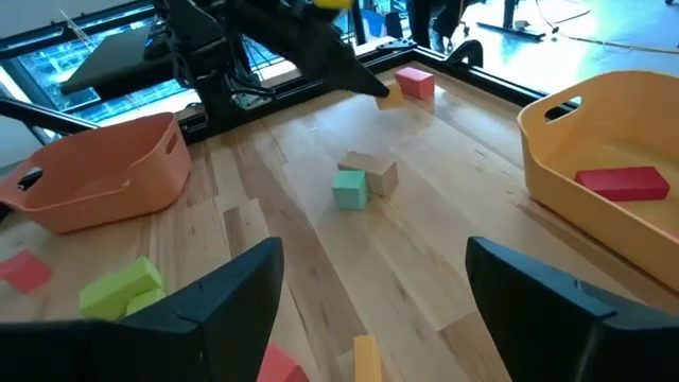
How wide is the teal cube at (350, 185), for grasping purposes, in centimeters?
3.6 cm
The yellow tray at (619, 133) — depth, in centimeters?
34.2 cm
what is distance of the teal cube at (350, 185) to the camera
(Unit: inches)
13.9 in
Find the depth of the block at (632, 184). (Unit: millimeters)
293 mm
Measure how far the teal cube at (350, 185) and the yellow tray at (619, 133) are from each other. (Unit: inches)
10.8 in
